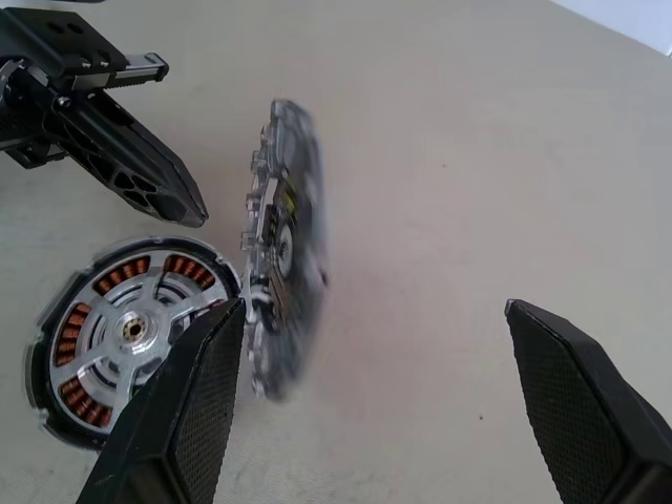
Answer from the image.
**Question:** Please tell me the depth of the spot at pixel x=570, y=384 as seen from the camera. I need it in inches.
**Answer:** Close to 2.9 in.

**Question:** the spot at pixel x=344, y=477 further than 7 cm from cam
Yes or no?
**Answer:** Yes.

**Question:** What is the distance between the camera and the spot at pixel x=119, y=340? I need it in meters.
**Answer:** Estimated at 0.146 m.

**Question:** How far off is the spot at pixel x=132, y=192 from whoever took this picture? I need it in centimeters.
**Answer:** Maybe 15.7 cm.

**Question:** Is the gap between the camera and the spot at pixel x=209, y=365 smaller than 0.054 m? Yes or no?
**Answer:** No.

